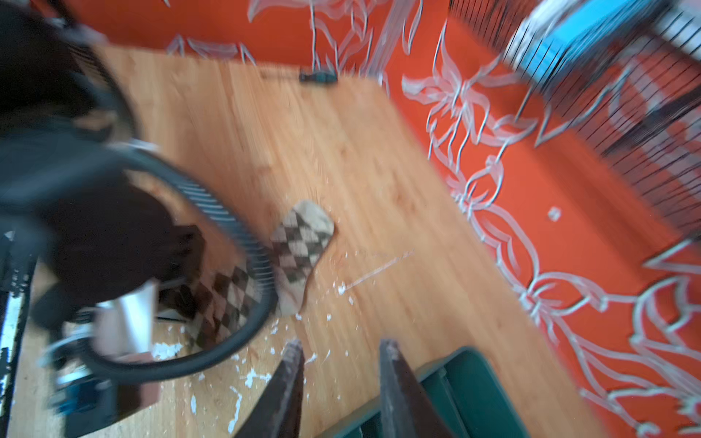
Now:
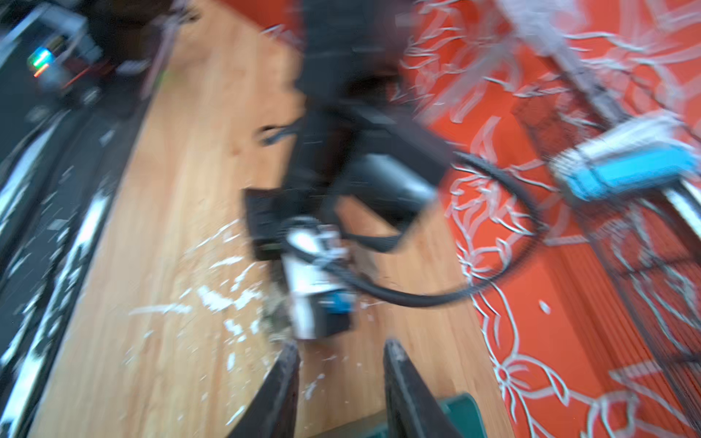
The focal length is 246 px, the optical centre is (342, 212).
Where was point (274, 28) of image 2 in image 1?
[174, 43]
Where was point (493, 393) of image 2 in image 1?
[523, 324]
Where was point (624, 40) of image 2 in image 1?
out of view
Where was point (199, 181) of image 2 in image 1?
hidden
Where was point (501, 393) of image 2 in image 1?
[534, 320]
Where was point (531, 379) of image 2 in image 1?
[563, 294]
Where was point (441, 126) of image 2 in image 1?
[396, 67]
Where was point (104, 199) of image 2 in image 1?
[21, 294]
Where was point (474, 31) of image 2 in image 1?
out of view
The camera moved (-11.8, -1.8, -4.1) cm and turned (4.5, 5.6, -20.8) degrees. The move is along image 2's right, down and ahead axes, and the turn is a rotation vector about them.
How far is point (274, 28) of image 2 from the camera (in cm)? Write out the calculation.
Match in image 1: (174, 43)
Lens distortion: small, but non-square pixels can throw off triangulation
Depth ≈ 59.3 cm
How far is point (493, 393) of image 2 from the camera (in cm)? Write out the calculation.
Match in image 1: (523, 324)
Lens distortion: small, but non-square pixels can throw off triangulation
Depth ≈ 50.7 cm
